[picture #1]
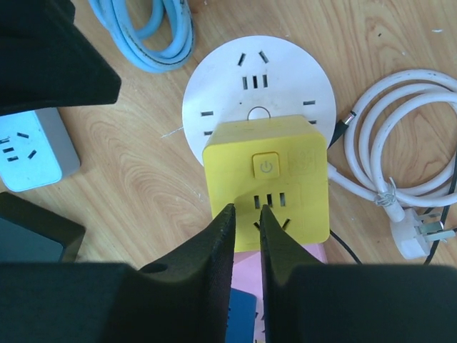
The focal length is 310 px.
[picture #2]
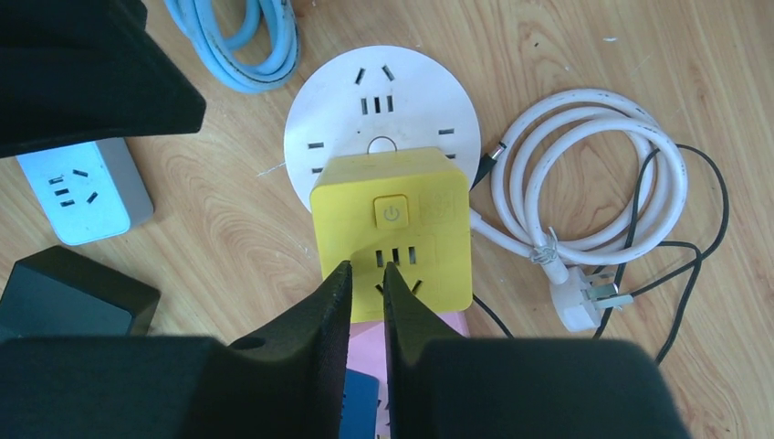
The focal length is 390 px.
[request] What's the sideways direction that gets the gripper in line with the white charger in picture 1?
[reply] Left
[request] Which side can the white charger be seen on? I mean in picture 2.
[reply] Left
